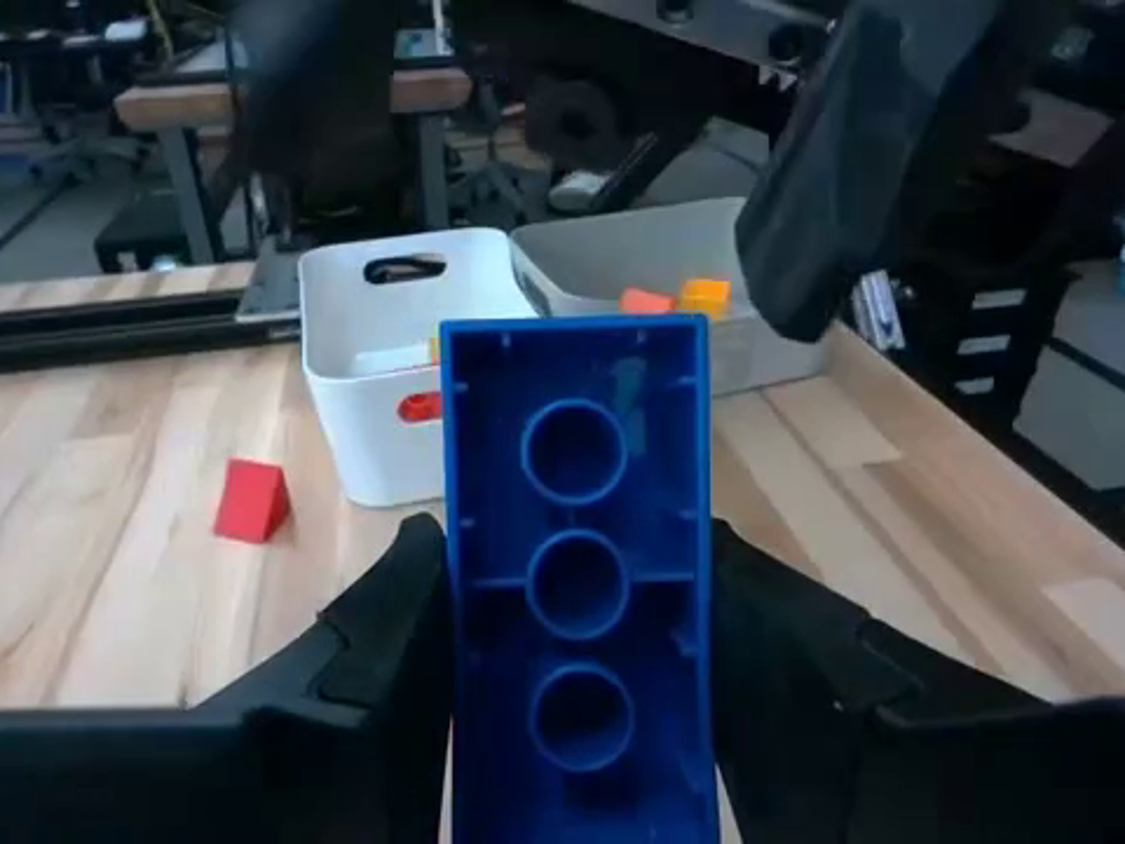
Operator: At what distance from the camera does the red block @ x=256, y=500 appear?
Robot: The red block @ x=256, y=500 sits about 38.2 cm away.
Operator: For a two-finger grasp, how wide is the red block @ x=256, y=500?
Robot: About 3.4 cm.
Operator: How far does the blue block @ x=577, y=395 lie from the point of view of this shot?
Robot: 9.4 cm from the camera.
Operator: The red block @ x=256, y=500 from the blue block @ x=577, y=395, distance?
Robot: Somewhere around 31.9 cm.
